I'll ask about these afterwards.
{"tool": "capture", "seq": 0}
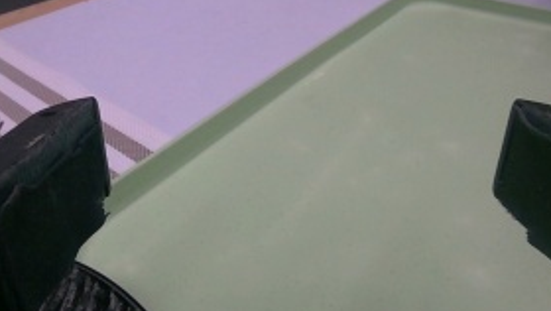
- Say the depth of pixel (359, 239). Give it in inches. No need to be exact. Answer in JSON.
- {"value_in": 7}
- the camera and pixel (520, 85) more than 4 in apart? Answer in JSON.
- {"value": true}
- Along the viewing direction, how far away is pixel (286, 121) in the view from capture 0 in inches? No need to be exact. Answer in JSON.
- {"value_in": 10}
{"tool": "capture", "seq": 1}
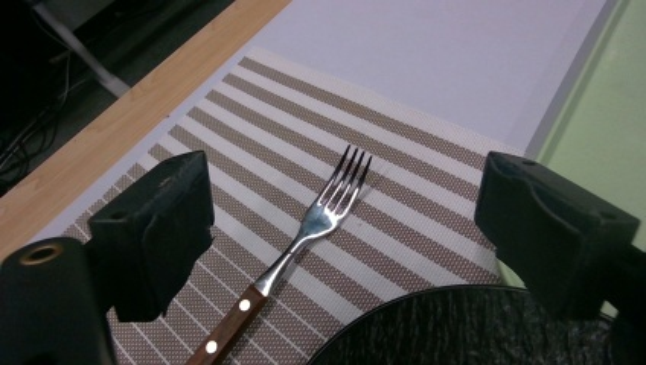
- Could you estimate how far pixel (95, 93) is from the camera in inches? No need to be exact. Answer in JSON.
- {"value_in": 60}
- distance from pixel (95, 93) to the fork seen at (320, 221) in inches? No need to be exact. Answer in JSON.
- {"value_in": 69}
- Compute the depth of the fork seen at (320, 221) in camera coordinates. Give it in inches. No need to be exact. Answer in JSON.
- {"value_in": 8}
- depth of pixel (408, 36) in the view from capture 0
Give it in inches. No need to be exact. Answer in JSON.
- {"value_in": 13}
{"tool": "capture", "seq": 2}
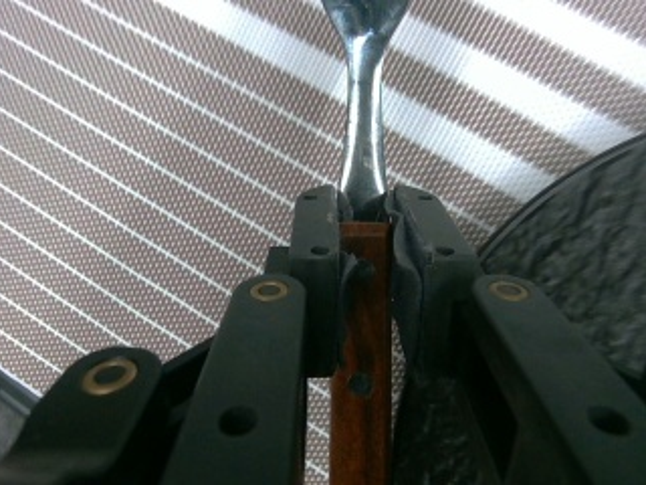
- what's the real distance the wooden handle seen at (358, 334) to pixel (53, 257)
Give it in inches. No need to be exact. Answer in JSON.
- {"value_in": 5}
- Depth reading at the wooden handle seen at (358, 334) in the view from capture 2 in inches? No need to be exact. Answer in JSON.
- {"value_in": 4}
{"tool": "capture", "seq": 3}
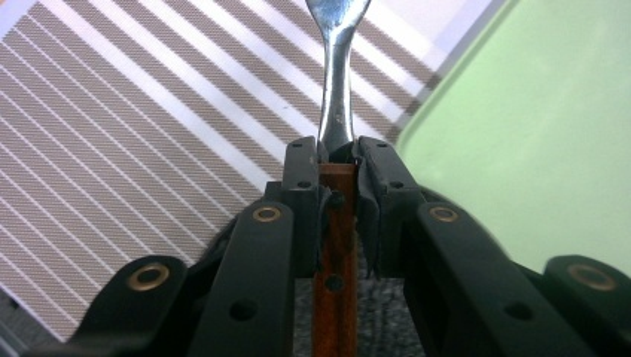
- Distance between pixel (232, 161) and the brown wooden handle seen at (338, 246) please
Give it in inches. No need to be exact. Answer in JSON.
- {"value_in": 5}
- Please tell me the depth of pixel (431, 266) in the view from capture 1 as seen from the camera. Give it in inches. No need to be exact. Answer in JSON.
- {"value_in": 7}
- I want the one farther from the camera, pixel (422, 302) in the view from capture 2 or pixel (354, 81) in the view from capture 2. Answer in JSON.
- {"value": "pixel (354, 81) in the view from capture 2"}
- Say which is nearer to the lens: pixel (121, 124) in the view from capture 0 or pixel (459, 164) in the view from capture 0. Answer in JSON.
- {"value": "pixel (459, 164) in the view from capture 0"}
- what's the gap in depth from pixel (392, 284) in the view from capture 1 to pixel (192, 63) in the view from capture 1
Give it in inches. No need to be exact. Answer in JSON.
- {"value_in": 6}
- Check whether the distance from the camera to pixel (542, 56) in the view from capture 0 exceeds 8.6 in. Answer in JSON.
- {"value": true}
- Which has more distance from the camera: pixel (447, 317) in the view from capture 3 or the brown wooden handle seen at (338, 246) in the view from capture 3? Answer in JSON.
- {"value": "brown wooden handle seen at (338, 246) in the view from capture 3"}
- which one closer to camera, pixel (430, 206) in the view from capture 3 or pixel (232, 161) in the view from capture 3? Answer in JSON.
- {"value": "pixel (430, 206) in the view from capture 3"}
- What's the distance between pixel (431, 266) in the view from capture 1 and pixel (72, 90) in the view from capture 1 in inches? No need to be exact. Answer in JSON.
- {"value_in": 77}
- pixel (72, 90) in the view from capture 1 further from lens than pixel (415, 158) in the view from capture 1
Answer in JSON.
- {"value": true}
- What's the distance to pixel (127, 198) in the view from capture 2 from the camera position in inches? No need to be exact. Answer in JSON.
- {"value_in": 6}
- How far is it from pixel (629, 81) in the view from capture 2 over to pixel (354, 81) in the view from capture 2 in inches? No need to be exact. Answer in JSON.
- {"value_in": 3}
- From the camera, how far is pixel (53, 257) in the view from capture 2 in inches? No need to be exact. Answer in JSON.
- {"value_in": 7}
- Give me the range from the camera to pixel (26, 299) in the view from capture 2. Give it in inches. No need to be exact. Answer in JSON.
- {"value_in": 7}
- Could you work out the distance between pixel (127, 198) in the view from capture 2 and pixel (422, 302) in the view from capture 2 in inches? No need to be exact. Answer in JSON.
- {"value_in": 5}
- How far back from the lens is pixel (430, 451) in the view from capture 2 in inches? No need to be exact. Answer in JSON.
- {"value_in": 5}
